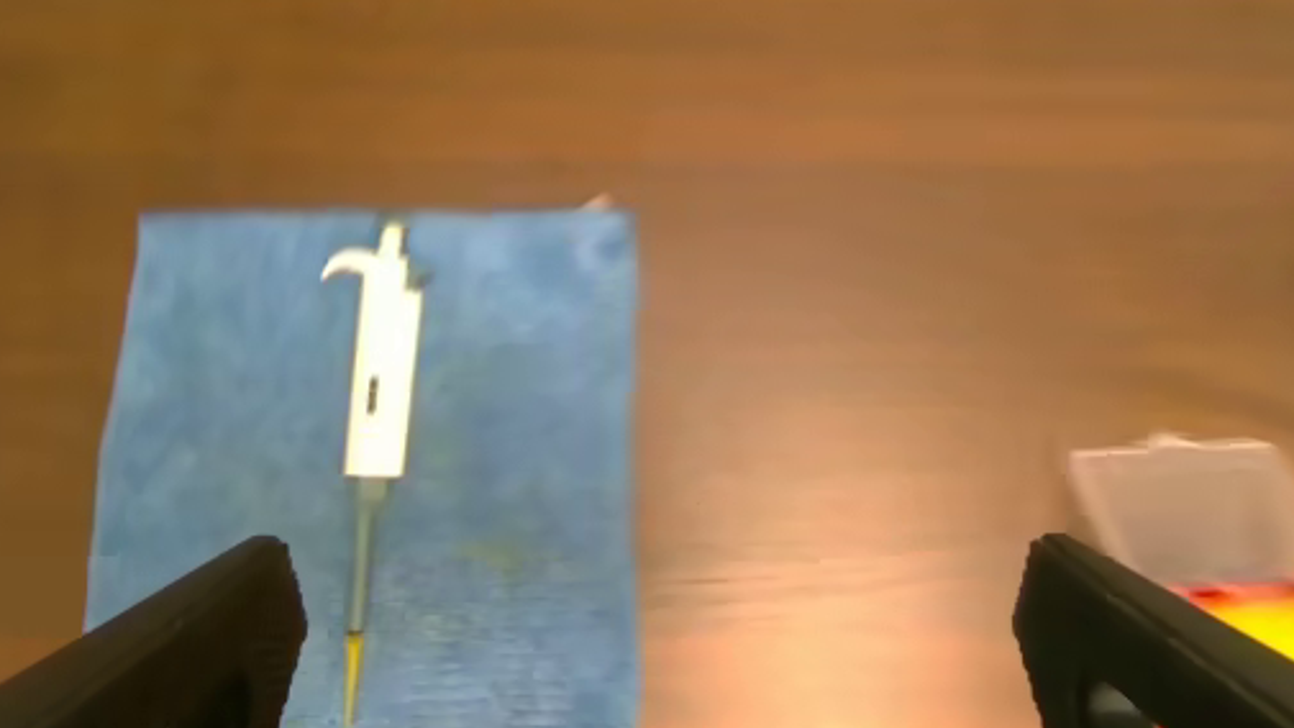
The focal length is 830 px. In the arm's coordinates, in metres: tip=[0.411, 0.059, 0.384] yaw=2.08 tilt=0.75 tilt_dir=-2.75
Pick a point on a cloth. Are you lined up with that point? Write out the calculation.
Cloth: at (498, 637)
Going straight down, the gripper lands at: (603, 529)
Error right in the image: about -0.055 m
Error up in the image: about -0.059 m
Image right, in the arm's axes = (cos(yaw), sin(yaw)) = (cos(2.08), sin(2.08)) = (-0.487, 0.873)
Image up, in the arm's axes = (-sin(yaw), cos(yaw)) = (-0.873, -0.487)
Move = error right * image right + error up * image up = -0.055 * (-0.487, 0.873) + (-0.059) * (-0.873, -0.487) = (0.078, -0.019) m
Goal = tip + move = (0.411, 0.059) + (0.078, -0.019) = (0.489, 0.040) m
Distance to move = sqrt(0.078^2 + (-0.019)^2) = 0.080 m
Lined up (within 0.02 m)? 0.080 >= 0.02, so no
